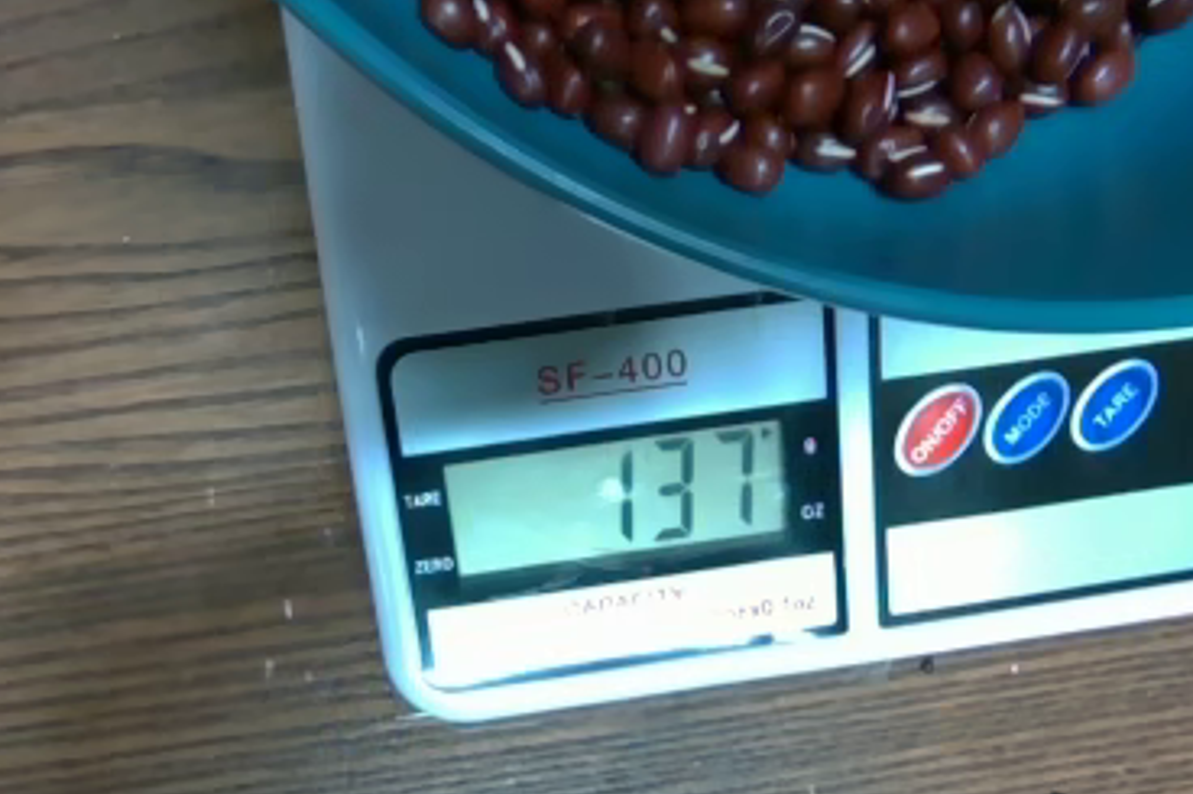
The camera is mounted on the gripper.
1. I need the width of the display seen at x=614, y=497. [centimetres] Round it. Reply in plain English.
2 centimetres wide.
2. how long the display seen at x=614, y=497 in real life
[centimetres] Round it. Reply in plain English.
Looks like 5 centimetres.
3. Checking: how far is the scale seen at x=714, y=481 from my camera right now? [centimetres] Round it. Reply in plain English.
It's 16 centimetres away.
4. Depth of the display seen at x=614, y=497 from the viewer? [centimetres] Round it. Reply in plain English.
Close to 16 centimetres.
